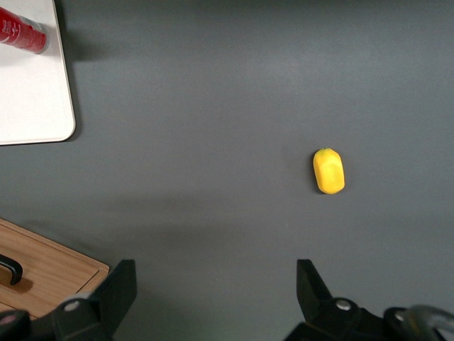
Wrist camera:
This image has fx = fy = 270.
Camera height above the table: 0.503 m
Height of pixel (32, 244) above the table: 0.032 m
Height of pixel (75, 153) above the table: 0.000 m
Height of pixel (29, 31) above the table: 0.051 m
